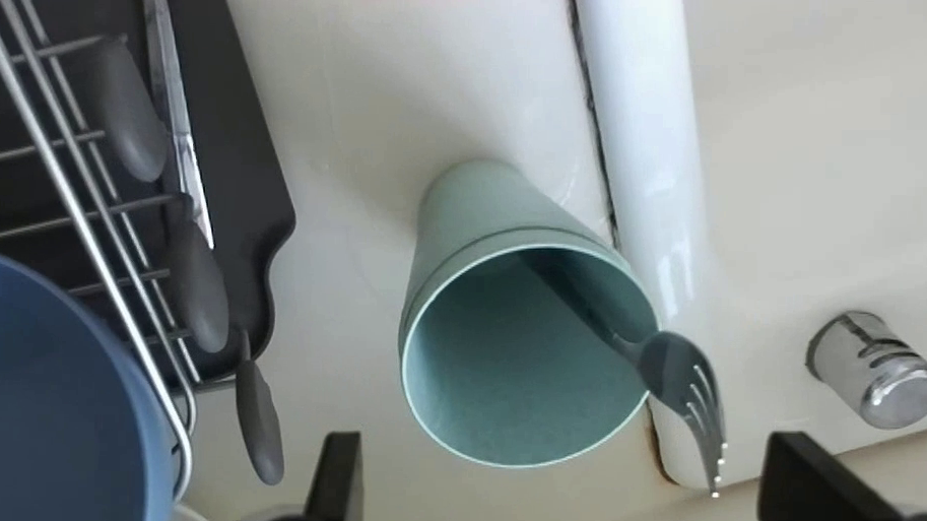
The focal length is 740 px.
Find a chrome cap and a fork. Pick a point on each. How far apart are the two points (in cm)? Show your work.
Chrome cap: pixel (875, 376), depth: about 37.2 cm
Fork: pixel (672, 371), depth: about 24.0 cm
Difference across the image: about 14.5 cm
Depth difference = 37.2 - 24.0 = 13.2 cm
Distance = sqrt(difference across the image^2 + depth difference^2) = sqrt(14.5^2 + 13.2^2) = 19.6 cm
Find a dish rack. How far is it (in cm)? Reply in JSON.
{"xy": [59, 184], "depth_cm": 22.9}
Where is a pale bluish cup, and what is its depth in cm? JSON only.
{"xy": [526, 376], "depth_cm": 30.2}
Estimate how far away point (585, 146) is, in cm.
35.4
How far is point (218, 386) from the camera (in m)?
0.387
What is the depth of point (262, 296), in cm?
36.3
